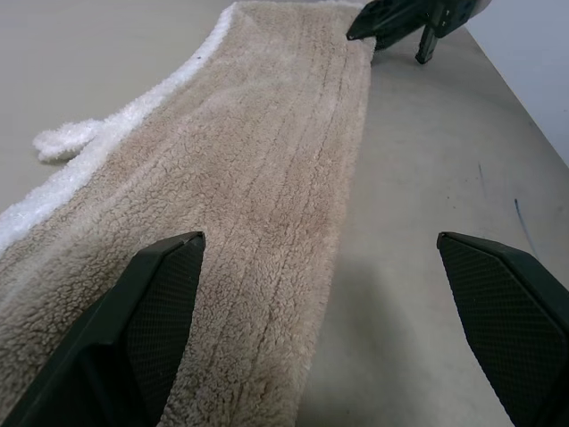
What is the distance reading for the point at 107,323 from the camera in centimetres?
5.9

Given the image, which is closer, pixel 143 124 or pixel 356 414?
pixel 356 414

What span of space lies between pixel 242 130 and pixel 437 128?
142mm

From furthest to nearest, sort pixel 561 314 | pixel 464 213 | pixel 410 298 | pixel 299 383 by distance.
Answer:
pixel 464 213
pixel 410 298
pixel 299 383
pixel 561 314

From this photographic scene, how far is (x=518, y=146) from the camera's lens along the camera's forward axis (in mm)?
236

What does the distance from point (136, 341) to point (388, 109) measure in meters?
0.218

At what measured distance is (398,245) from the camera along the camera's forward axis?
0.477 ft

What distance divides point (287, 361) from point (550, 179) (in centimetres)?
20.8

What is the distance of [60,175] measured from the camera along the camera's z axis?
0.409 feet

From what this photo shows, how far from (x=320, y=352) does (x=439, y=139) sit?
0.555ft

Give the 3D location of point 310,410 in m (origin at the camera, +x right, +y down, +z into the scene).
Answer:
(0.007, 0.056, 0.098)

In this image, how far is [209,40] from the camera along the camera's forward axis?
0.779 feet

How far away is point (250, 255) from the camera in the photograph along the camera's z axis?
4.56 inches

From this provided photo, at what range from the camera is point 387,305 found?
0.408 ft

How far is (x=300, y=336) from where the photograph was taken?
103mm

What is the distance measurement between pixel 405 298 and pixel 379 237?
1.14 inches

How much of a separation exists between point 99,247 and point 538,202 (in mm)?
215

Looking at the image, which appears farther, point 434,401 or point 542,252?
point 542,252

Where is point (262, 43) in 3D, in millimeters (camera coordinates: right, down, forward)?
(-16, -121, 247)

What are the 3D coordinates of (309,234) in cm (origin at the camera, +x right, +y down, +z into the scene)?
(0.9, 0.8, 12.9)

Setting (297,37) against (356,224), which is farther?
(297,37)

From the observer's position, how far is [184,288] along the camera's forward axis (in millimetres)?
83

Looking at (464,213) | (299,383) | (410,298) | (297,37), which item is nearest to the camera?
(299,383)
